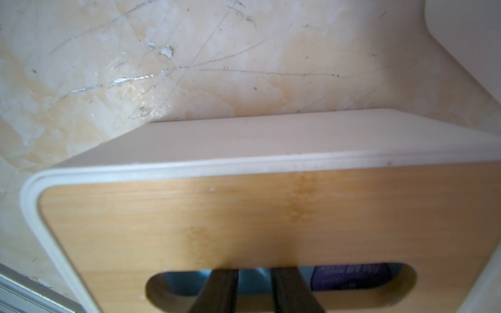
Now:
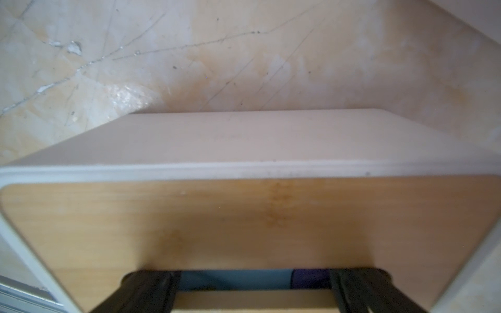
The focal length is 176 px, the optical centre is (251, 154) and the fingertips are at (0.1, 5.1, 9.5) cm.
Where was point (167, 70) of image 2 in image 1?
[247, 89]
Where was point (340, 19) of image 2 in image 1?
[407, 80]
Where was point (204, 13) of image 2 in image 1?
[296, 50]
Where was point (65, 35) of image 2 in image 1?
[162, 39]
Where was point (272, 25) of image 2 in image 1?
[351, 73]
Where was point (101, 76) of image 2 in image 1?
[183, 80]
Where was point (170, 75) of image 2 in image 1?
[248, 94]
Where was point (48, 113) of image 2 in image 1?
[117, 103]
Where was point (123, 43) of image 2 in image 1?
[215, 58]
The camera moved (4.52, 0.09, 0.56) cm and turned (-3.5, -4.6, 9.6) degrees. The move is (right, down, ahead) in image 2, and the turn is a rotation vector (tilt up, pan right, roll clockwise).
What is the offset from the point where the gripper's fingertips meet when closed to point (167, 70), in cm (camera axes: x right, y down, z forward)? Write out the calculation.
In image 1: (247, 89)
Lens distortion: small
With the camera's turn undone = (247, 89) rotated by (3.5, 4.6, -9.6) degrees = (249, 77)
Shift in x = 249 - 167 = 82 px
Pixels from centre = 249 - 251 = -2 px
Depth = (focal length · move right - pixels from centre · move ahead) / shift = (176 · 4.52 - (-2) · 0.56) / 82 = (795.52 - (-1.12)) / 82 = 796.64 / 82 = 9.7 cm
Right of the camera ≈ -4.7 cm
Down from the camera ≈ -4.3 cm
From the fingertips = (right, down, depth) - fingertips = (-4.7, -4.3, 9.7) - (0.1, 5.1, 9.5) = (-4.8, -9.4, 0.2) cm
Would closing now pinch that exact spot? no
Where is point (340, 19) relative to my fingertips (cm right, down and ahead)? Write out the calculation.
In image 1: (407, 80)
Lens distortion: small
With the camera's turn undone = (407, 80) rotated by (3.5, 4.6, -9.6) degrees = (423, 31)
Shift in x = 423 - 340 = 83 px
Pixels from centre = 423 - 251 = 172 px
Depth = (focal length · move right - pixels from centre · move ahead) / shift = (176 · 4.52 - 172 · 0.56) / 83 = (795.52 - 96.32) / 83 = 699.2 / 83 = 8.4 cm
Right of the camera ≈ 4.3 cm
Down from the camera ≈ -6.0 cm
From the fingertips = (right, down, depth) - fingertips = (4.3, -6.0, 8.4) - (0.1, 5.1, 9.5) = (4.2, -11.1, -1.1) cm
Would closing now pinch that exact spot? no
